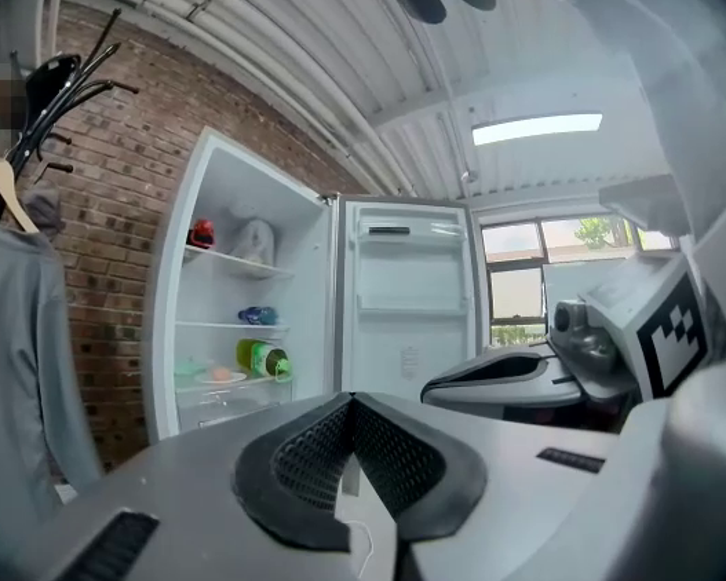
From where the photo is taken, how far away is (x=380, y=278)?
0.64 m

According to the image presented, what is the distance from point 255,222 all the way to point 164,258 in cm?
45.8

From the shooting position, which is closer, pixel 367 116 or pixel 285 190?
pixel 285 190

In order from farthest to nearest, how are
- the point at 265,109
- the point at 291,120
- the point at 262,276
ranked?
the point at 291,120 → the point at 265,109 → the point at 262,276

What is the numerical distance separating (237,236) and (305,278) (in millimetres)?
345

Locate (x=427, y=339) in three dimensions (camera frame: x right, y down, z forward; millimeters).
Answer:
(201, 152, 622)

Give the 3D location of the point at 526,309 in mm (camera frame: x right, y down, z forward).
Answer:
(2683, 307, 2917)

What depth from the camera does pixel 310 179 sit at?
1471 mm

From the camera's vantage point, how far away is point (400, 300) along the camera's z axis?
24.91 inches

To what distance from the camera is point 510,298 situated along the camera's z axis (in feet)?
10.01

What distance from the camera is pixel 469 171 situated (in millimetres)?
1932

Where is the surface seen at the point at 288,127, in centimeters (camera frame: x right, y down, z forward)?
(-55.6, -124.7, 128.2)

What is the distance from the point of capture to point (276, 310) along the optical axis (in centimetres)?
77.4

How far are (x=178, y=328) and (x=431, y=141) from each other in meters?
2.70

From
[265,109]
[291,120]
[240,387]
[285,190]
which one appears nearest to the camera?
[240,387]

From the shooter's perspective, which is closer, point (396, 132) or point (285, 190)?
point (285, 190)

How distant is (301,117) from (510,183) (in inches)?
118.95

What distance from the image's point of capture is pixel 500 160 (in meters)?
2.16

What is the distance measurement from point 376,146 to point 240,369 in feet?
6.42

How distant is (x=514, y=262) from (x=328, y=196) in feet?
11.66

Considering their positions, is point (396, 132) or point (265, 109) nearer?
point (265, 109)

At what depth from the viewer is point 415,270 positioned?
0.65m

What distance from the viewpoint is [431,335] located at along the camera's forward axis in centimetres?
62.4
